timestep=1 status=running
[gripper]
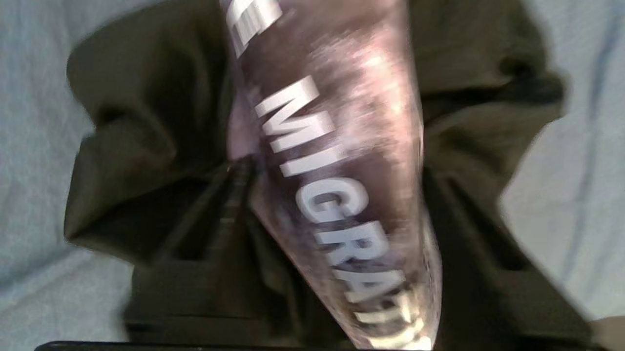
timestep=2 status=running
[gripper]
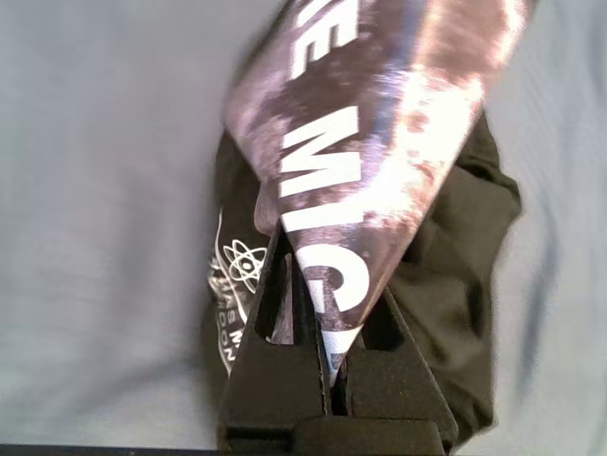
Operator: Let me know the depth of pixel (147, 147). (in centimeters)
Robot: It's roughly 23.1 cm from the lens.
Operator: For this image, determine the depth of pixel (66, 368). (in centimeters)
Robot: 21.8 cm or so.
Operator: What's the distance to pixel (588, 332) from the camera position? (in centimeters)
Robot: 46.6 cm, roughly.
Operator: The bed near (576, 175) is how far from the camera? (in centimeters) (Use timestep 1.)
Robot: I'd estimate 29.2 cm.
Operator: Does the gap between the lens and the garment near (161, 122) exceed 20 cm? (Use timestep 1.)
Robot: No
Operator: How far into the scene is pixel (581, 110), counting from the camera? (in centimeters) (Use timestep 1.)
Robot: It's about 27.1 cm away.
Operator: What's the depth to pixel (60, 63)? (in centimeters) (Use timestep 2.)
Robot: 20.6 cm, roughly.
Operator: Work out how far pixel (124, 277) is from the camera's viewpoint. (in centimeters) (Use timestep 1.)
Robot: Around 16.1 cm.
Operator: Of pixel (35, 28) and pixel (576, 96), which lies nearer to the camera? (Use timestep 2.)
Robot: Pixel (35, 28) is closer.
